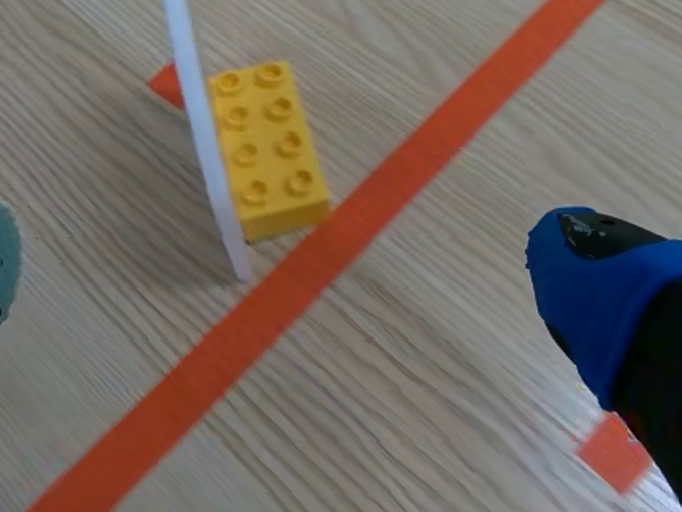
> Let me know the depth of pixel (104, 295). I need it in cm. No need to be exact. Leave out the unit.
23
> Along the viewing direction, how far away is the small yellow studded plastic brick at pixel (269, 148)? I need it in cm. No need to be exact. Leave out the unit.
22
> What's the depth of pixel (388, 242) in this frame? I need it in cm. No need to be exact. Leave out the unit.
23
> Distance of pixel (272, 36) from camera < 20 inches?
Yes
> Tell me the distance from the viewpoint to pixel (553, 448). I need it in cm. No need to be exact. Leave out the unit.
20
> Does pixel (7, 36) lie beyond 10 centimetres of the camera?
Yes
